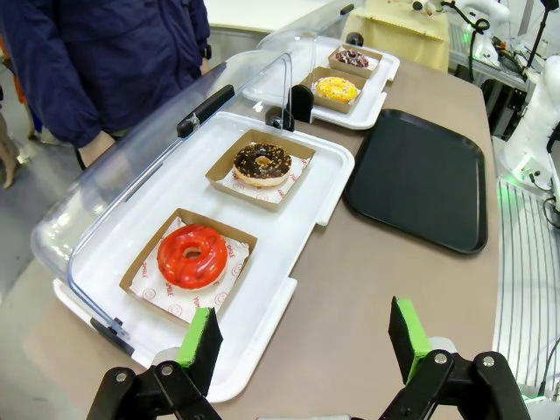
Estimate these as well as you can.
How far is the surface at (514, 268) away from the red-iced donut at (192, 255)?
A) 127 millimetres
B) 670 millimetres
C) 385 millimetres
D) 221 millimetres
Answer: B
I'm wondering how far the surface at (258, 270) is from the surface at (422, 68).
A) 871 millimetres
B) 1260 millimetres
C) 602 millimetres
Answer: A
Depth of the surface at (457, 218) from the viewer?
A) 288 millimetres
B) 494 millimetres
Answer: B
